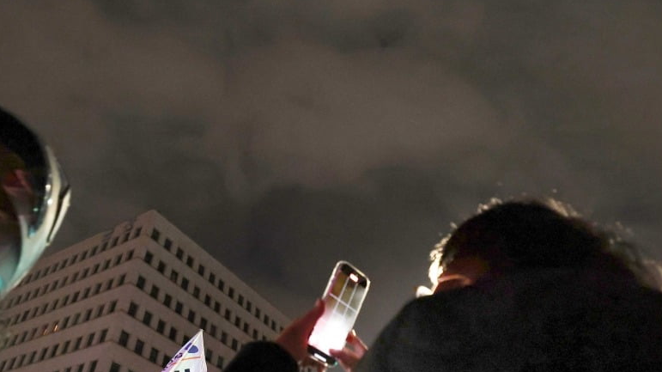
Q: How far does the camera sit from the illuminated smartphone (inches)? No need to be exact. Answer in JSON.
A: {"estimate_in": 33}
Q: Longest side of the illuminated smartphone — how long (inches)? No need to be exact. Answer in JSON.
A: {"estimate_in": 6}
